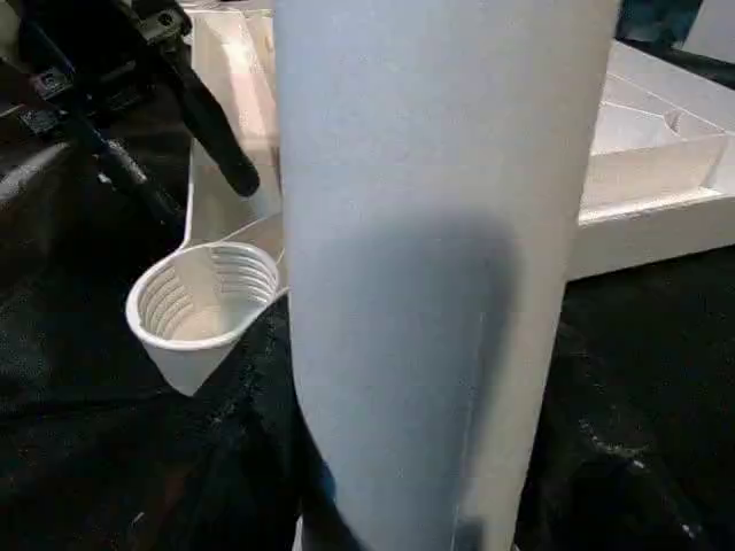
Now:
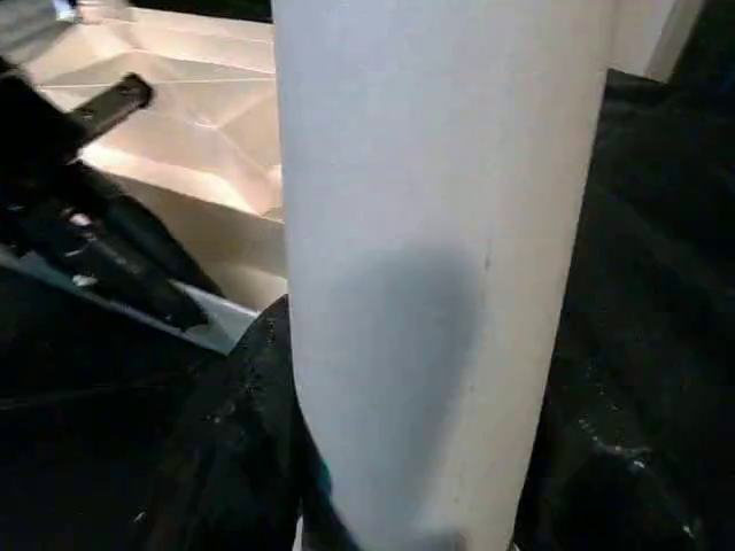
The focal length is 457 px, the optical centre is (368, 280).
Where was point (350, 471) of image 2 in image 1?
moved
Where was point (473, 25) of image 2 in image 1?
out of view
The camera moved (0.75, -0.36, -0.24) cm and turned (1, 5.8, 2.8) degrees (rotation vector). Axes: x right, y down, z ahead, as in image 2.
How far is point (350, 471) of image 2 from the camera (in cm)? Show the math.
In image 1: it moved, so can't triangulate
Estimated depth ≈ 7.5 cm
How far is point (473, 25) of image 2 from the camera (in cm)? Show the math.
In image 1: out of view, so can't triangulate
Estimated depth ≈ 5.0 cm
